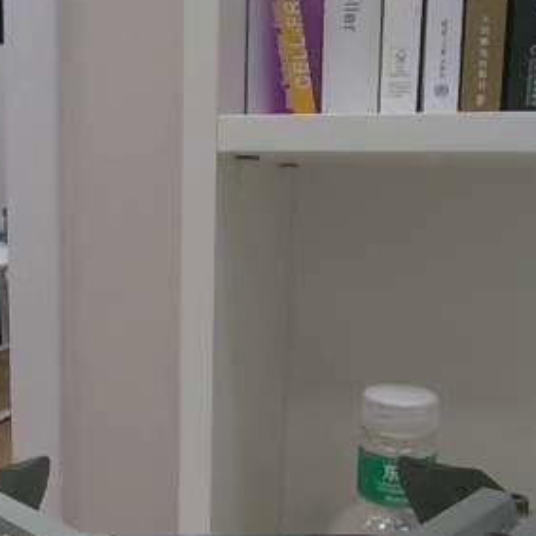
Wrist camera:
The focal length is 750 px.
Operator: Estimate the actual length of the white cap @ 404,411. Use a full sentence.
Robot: Physically, the white cap @ 404,411 is about 3.8cm in length.
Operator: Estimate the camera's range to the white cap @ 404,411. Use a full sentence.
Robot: By my estimate, the white cap @ 404,411 is 38.0cm from the camera.
